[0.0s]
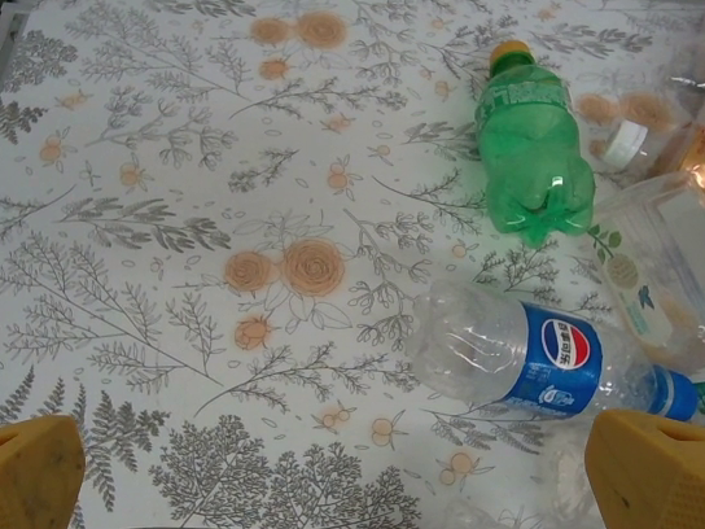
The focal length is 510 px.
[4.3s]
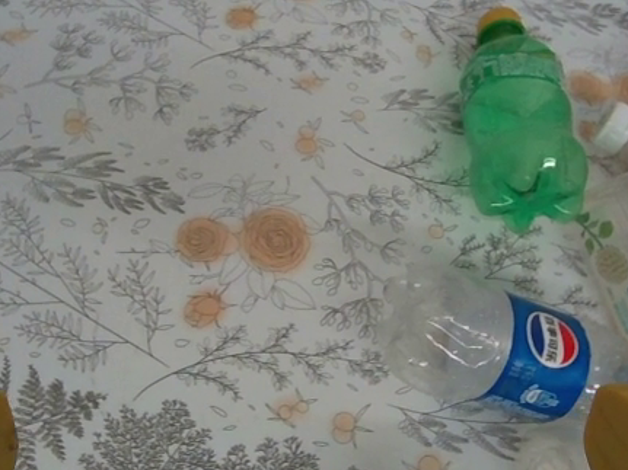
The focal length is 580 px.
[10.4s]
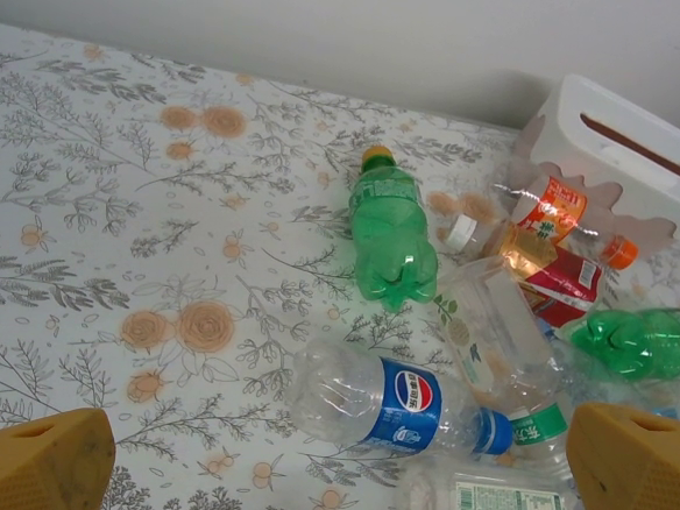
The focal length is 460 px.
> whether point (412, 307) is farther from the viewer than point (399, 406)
Yep.
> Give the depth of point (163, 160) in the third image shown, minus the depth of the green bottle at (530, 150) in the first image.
79 mm.
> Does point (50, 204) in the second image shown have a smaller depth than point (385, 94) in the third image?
Yep.
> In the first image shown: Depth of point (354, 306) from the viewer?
318 mm.
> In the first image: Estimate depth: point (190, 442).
277 mm.
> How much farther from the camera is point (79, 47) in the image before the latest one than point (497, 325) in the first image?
97 mm.
